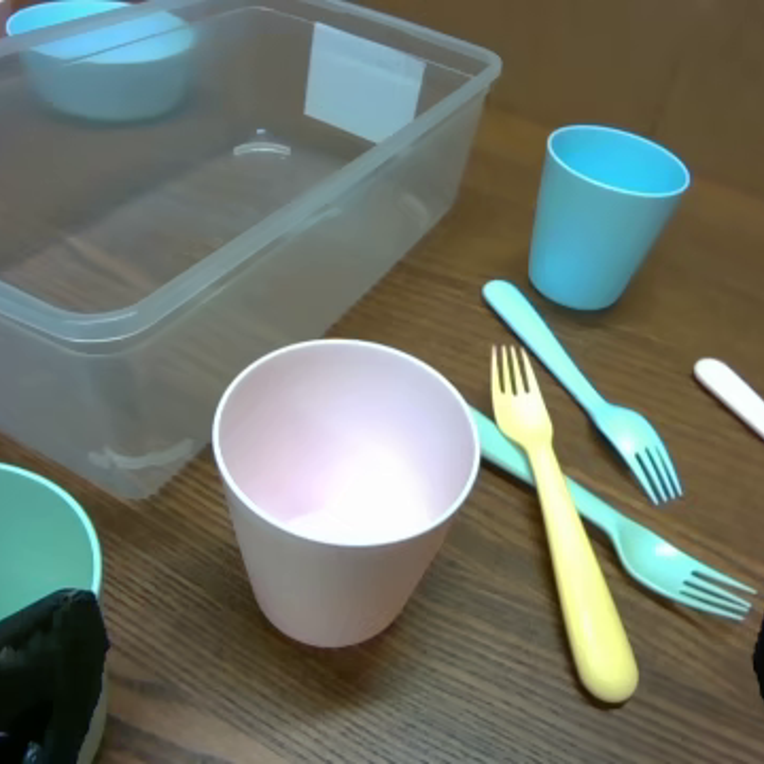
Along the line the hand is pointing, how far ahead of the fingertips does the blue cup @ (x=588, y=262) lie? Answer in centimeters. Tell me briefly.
Close to 28.9 cm.
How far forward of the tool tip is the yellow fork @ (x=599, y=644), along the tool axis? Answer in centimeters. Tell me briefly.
Around 10.9 cm to go.
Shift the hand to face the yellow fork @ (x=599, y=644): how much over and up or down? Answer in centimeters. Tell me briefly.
6.2 cm right and 11.3 cm down, roughly.
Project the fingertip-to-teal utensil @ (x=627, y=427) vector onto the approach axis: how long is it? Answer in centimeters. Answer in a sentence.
That'd be 21.1 cm.
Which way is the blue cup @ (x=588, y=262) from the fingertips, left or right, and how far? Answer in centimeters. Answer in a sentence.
My estimate is 8.8 cm right.
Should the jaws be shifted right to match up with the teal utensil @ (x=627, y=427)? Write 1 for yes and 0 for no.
1
